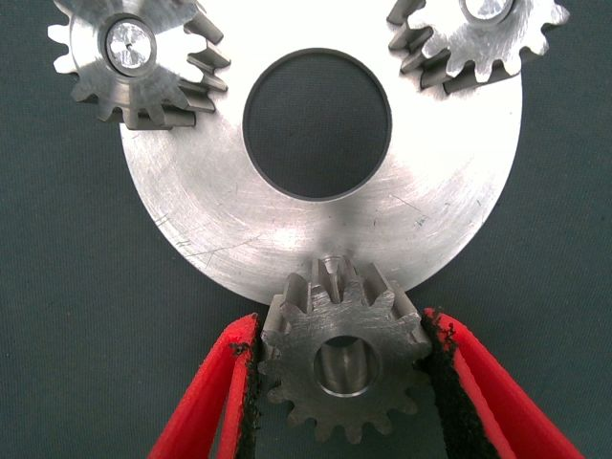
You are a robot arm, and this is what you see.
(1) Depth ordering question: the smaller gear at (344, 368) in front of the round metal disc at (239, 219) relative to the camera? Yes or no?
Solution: yes
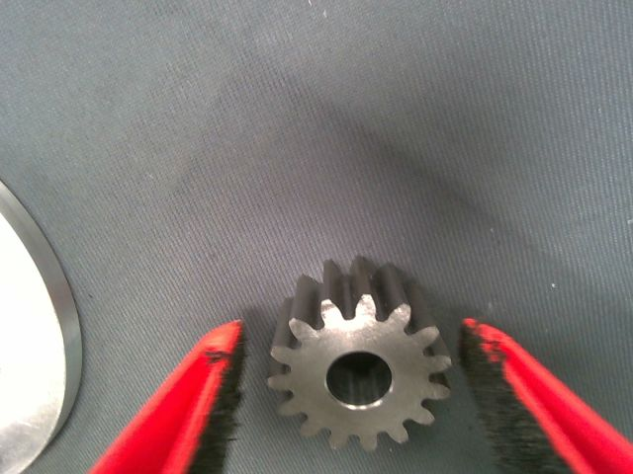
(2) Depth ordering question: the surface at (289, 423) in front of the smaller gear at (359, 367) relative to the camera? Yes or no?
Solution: no
